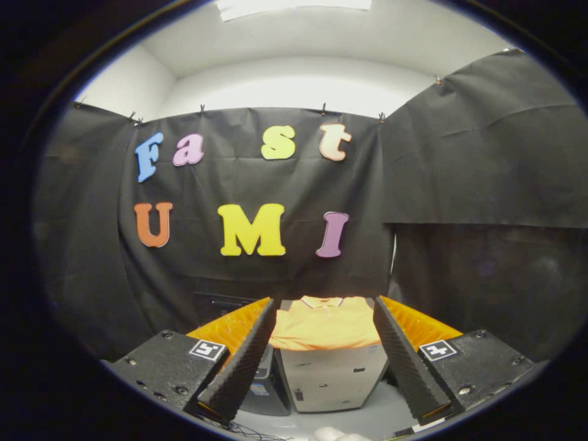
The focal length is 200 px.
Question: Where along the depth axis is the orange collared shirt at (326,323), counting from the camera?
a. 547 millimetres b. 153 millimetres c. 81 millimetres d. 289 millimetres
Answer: a. 547 millimetres

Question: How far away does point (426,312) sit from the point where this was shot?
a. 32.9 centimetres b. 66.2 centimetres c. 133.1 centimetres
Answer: b. 66.2 centimetres

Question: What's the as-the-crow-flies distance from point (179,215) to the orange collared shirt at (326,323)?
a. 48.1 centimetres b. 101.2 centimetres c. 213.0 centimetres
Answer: b. 101.2 centimetres

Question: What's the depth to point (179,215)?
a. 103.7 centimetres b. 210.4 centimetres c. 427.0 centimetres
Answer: a. 103.7 centimetres

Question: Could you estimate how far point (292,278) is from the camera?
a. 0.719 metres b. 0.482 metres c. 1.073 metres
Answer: c. 1.073 metres

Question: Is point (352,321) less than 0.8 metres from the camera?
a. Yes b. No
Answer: a. Yes

